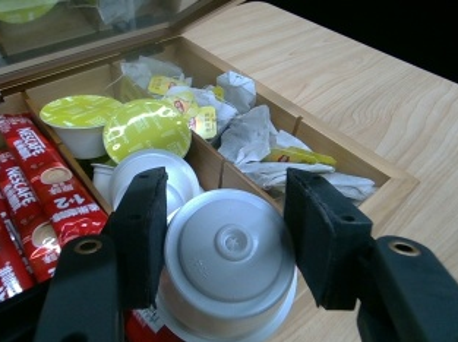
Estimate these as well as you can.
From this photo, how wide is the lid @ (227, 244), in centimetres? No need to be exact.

3 centimetres.

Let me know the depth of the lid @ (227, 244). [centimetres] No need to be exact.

8 centimetres.

